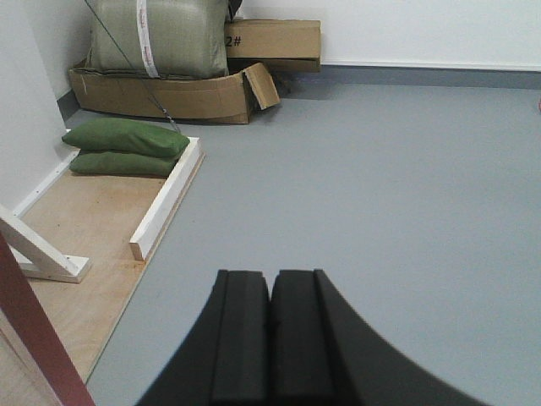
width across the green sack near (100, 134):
13 cm
